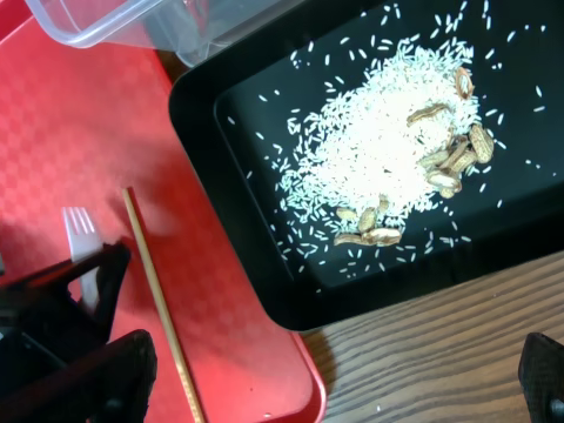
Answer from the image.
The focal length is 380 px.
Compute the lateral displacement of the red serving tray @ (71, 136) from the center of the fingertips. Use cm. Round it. 22 centimeters to the left.
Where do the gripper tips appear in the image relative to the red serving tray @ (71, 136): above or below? Below.
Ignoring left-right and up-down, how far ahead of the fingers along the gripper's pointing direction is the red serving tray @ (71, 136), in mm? 234 millimeters.
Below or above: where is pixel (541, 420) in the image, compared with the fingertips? Below.
